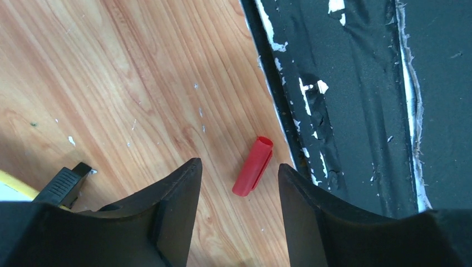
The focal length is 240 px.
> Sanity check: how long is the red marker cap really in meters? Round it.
Approximately 0.04 m
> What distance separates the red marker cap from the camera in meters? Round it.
Approximately 0.15 m
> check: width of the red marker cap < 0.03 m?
Yes
